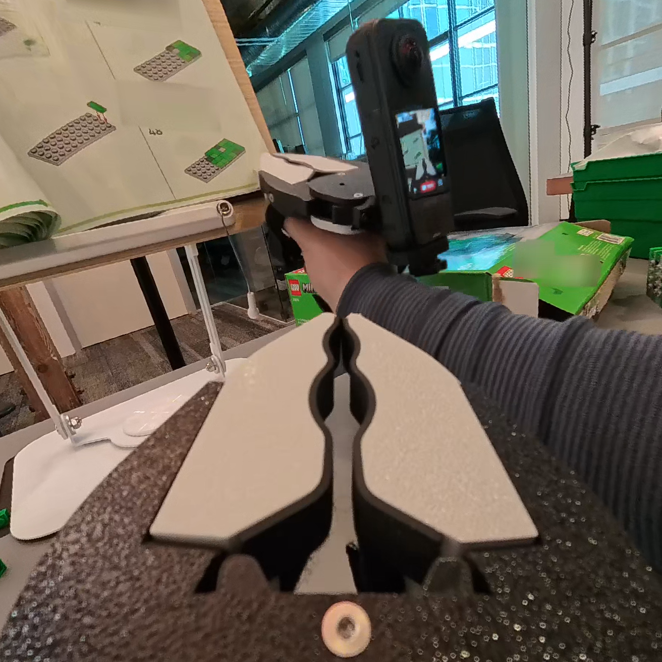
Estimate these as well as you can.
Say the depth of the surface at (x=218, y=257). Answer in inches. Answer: The surface at (x=218, y=257) sits about 158.9in away.
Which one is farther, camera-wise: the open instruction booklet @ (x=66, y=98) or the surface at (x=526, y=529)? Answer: It would be the open instruction booklet @ (x=66, y=98).
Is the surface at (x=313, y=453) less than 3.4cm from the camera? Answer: no
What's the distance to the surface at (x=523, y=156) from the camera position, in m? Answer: It's about 3.996m away.
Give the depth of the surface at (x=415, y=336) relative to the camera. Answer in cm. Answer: The surface at (x=415, y=336) sits about 21.0cm away.
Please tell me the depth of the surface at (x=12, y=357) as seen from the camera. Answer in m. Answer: Roughly 2.035m from the viewpoint.
